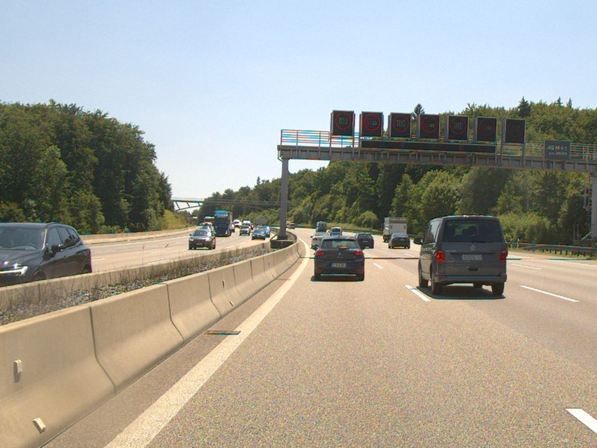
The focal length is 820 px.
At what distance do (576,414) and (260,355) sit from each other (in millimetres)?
4622

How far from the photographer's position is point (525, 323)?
14129 millimetres

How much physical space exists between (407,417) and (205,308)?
738 cm

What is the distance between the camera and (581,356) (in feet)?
33.7

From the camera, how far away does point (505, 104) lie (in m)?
53.6

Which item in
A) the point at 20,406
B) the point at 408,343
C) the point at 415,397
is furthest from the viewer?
the point at 408,343

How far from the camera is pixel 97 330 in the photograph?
316 inches

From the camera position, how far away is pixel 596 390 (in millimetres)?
7990

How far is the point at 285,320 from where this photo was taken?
1468 centimetres

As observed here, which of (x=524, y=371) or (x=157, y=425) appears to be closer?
(x=157, y=425)

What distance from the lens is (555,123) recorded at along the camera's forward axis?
53.7 metres

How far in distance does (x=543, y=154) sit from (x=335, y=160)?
45.6 ft

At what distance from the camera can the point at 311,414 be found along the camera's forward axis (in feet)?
23.0

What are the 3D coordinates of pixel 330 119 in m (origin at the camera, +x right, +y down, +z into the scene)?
(2.10, -6.54, 53.99)

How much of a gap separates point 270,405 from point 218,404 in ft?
1.51

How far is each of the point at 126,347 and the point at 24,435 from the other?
316cm

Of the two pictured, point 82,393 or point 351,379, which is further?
point 351,379

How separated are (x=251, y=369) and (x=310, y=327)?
4374 mm

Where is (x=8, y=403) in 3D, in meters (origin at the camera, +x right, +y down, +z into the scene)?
(-1.96, 1.16, 5.78)

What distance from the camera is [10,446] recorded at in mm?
5468

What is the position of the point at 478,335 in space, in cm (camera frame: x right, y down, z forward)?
(273, 162, 1234)

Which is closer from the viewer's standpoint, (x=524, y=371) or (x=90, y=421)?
(x=90, y=421)

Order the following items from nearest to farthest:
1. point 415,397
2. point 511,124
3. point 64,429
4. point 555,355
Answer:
point 64,429
point 415,397
point 555,355
point 511,124
